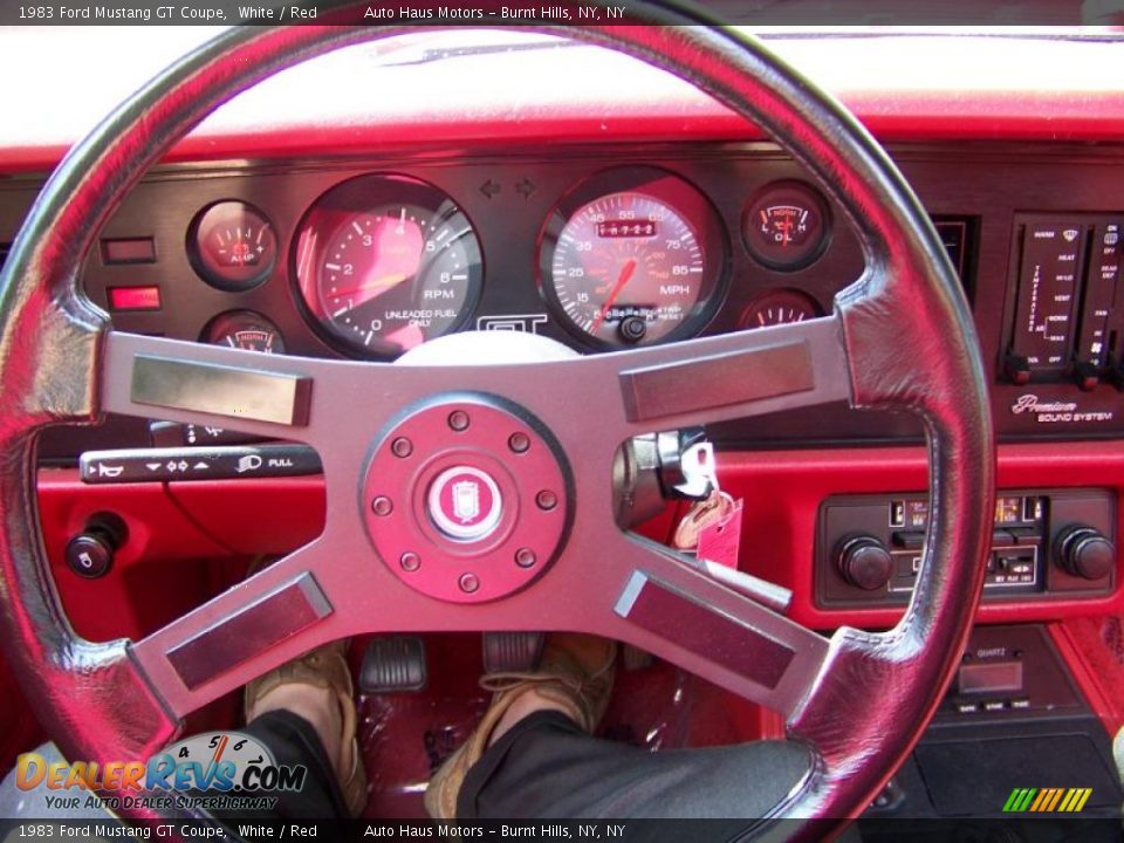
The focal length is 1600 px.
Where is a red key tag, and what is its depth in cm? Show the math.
Location: (722, 539)
Edges: (712, 561), (739, 498)
Size in the image = sqrt((739 - 712)^2 + (561 - 498)^2) = 69 px
Physical size ≈ 4.2 cm
Distance = focal length * physical size / size in the image = 1600 * 4.2 / 69 = 97.4 cm
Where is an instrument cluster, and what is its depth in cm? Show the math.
Location: (478, 261)
Edges: (86, 279), (852, 261)
Size in the image = sqrt((852 - 86)^2 + (279 - 261)^2) = 766 px
Physical size ≈ 52.3 cm
Distance = focal length * physical size / size in the image = 1600 * 52.3 / 766 = 109.2 cm
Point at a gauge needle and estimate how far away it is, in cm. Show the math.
Location: (372, 285)
Edges: (334, 295), (408, 275)
Size in the image = sqrt((408 - 334)^2 + (295 - 275)^2) = 77 px
Physical size ≈ 5.3 cm
Distance = focal length * physical size / size in the image = 1600 * 5.3 / 77 = 110.1 cm
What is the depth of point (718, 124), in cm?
101.6
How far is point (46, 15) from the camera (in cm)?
118.8
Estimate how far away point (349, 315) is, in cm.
110.4
